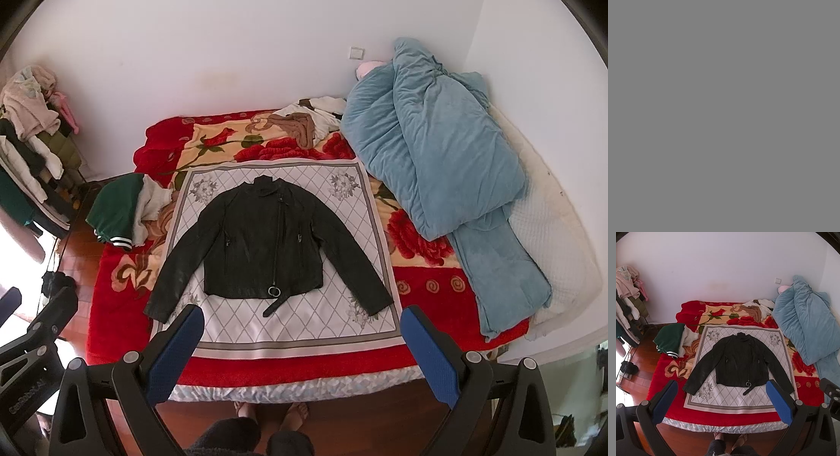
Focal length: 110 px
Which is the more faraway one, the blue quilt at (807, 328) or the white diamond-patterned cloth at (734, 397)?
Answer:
The blue quilt
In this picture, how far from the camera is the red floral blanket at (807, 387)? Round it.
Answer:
0.70 m
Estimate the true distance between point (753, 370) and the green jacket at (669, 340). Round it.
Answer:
0.74 m
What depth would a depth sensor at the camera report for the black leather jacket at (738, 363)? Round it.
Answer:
0.83 m
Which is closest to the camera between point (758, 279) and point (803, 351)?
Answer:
Point (803, 351)
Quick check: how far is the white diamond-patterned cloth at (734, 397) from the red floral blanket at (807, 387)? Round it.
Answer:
0.67 m
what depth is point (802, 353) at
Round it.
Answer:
0.87 m
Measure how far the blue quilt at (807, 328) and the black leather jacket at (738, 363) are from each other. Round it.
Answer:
0.80 m
